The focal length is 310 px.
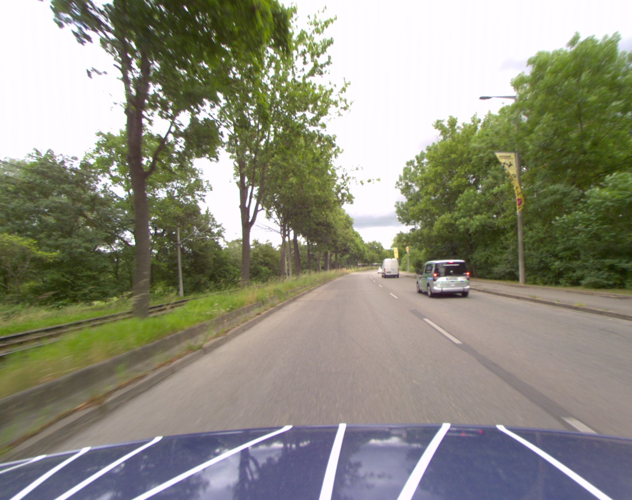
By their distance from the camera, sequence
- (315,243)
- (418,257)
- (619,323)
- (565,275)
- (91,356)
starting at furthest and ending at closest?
(418,257) → (315,243) → (565,275) → (619,323) → (91,356)

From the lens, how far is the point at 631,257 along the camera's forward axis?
11.1 m

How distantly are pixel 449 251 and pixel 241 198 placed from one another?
2729 cm

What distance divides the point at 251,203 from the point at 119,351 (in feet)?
35.9

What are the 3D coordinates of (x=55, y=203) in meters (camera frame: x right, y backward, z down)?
(-15.95, -20.87, -2.81)

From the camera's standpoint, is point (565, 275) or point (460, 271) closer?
point (460, 271)

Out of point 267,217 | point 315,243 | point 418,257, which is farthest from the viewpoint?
point 418,257

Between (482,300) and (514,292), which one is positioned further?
(514,292)

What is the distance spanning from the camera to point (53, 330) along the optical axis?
15.0 meters

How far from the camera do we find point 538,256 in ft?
51.8

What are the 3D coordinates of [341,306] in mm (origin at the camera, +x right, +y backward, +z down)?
(1120, -12522, 2324)

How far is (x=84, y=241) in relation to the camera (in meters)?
22.4

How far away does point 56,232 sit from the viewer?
2550 cm

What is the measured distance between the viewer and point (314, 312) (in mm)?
11663

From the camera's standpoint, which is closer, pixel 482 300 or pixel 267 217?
pixel 482 300

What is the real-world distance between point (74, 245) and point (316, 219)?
1623cm

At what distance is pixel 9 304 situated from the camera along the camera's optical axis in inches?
751

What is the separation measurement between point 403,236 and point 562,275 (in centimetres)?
2821

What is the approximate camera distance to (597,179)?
14.2 meters

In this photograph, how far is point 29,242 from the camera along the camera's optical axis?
18929 millimetres

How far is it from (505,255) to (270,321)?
658 inches

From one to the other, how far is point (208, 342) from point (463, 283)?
399 inches

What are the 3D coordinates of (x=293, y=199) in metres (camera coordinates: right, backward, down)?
(-1.43, -22.45, -3.52)
